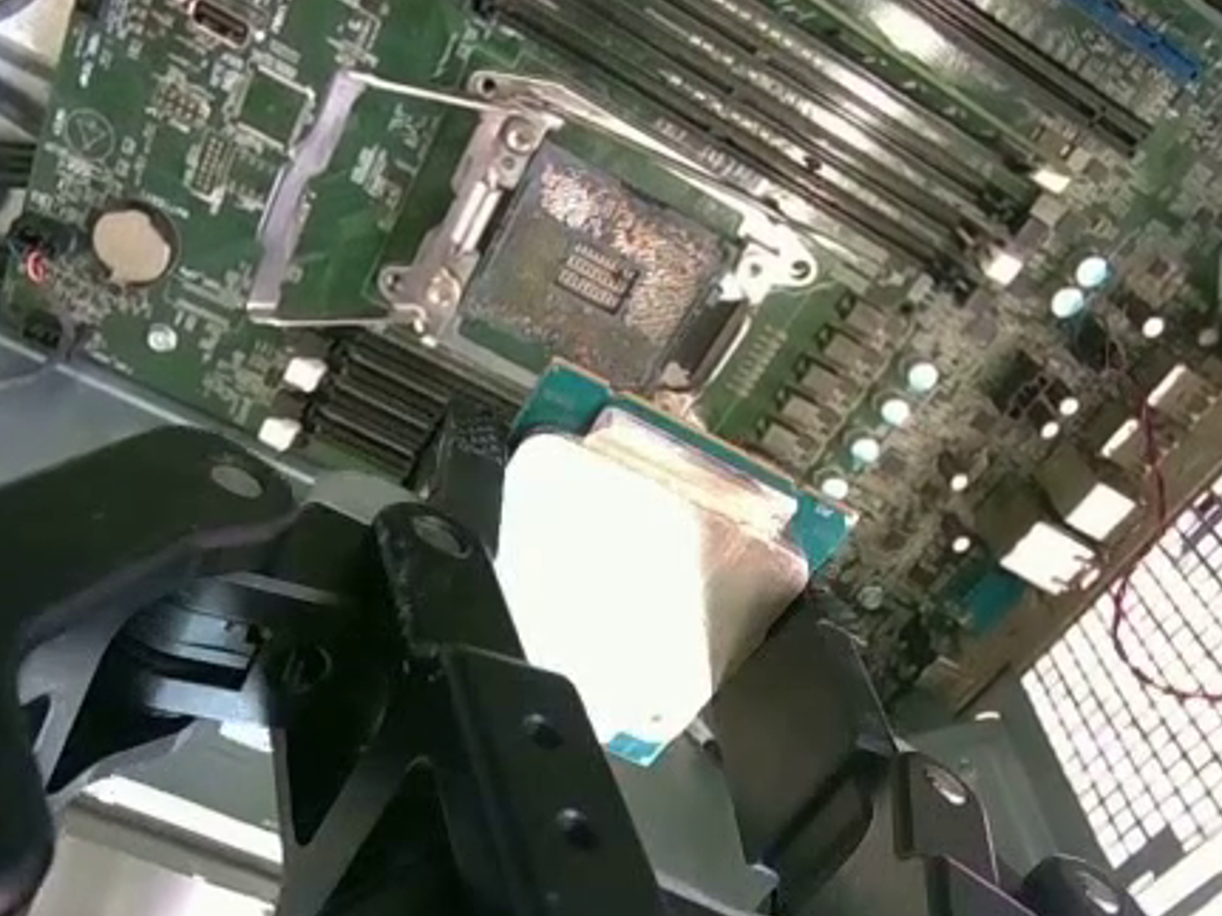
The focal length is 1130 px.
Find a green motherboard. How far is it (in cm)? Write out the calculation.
Position in the image: (888, 205)
Edges: (18, 319), (1212, 319)
Span in the image = 1212 - 18 = 1194 px
True span ≈ 32.8 cm
Depth = focal length × true span / span in the image = 1130 × 32.8 / 1194 = 31.0 cm
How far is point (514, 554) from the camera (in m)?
0.142
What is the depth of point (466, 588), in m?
0.105
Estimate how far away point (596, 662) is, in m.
0.153
